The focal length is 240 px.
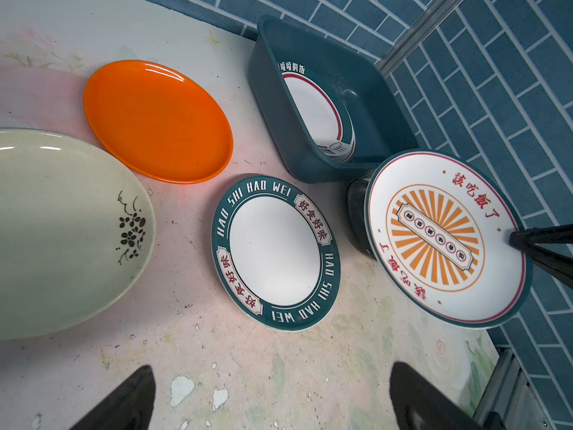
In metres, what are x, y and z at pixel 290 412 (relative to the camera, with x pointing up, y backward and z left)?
(-0.187, -0.231, -0.004)

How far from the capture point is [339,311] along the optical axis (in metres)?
0.321

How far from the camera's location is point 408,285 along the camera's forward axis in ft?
0.705

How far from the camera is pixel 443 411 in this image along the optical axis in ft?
0.216

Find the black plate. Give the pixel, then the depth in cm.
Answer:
(355, 216), 41.0 cm

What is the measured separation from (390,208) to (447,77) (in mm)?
557

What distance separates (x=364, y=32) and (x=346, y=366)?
25.87 inches

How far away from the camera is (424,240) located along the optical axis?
0.819 ft

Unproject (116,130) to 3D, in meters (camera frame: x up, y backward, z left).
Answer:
(0.079, -0.242, 0.174)

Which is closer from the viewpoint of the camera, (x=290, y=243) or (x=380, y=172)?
(x=380, y=172)

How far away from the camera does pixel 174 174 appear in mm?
259

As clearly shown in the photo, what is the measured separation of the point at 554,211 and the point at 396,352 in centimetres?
44.9

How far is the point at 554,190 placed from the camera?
516 millimetres

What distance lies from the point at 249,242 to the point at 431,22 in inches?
27.45

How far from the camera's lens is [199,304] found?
22.4cm

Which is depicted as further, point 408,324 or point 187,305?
point 408,324

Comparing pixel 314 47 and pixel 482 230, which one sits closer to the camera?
pixel 482 230

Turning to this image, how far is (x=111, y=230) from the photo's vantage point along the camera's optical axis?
0.674ft
